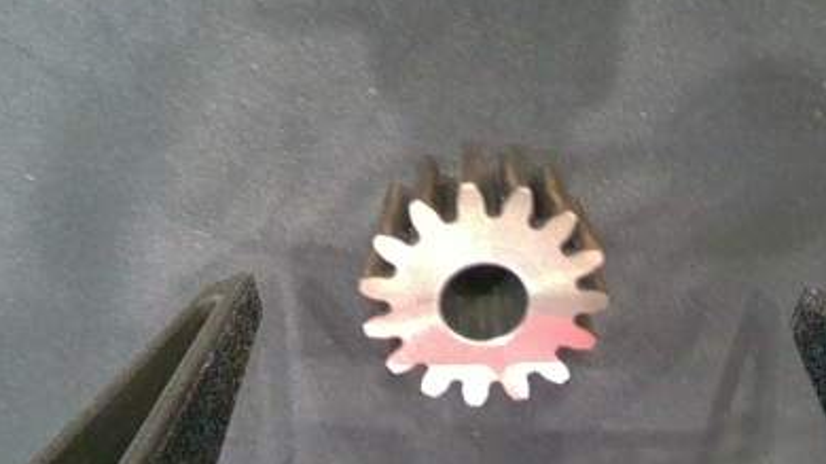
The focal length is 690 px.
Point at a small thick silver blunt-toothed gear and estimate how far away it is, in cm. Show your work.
Position in the image: (481, 280)
Edges: (373, 245), (599, 311)
Size in the image = sqrt((599 - 373)^2 + (311 - 245)^2) = 235 px
Real size ≈ 4.0 cm
Depth = focal length * real size / size in the image = 690 * 4.0 / 235 = 11.7 cm
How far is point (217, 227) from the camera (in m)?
0.133
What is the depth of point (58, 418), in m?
0.154
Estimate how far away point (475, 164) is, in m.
0.128
